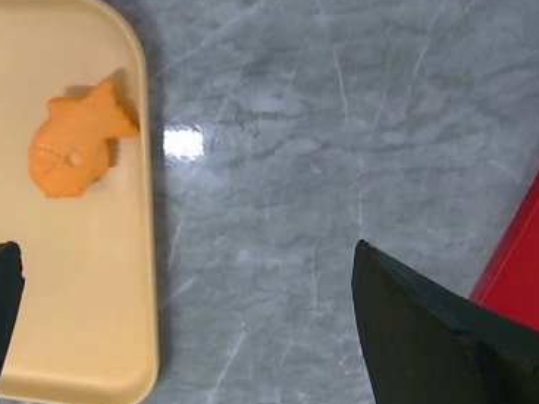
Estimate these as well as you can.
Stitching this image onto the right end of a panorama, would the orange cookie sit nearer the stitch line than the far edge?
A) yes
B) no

A) yes

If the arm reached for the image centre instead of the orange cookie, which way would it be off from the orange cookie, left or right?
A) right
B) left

A) right

